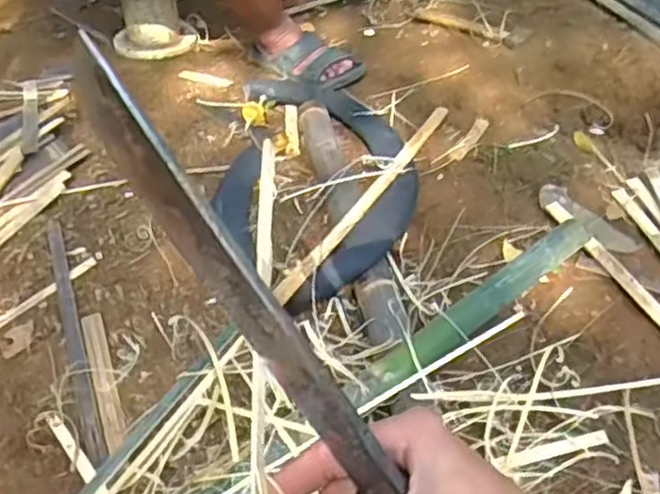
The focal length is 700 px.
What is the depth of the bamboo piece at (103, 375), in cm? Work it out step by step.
Endpoints: (90, 314), (118, 447)
Actual size ≈ 19.0 cm
Size in the image = √((118 − 90)² + (447 − 314)²) = 136 px
Depth = focal length × actual size ÷ size in the image = 700 × 19.0 ÷ 136 = 97.8 cm
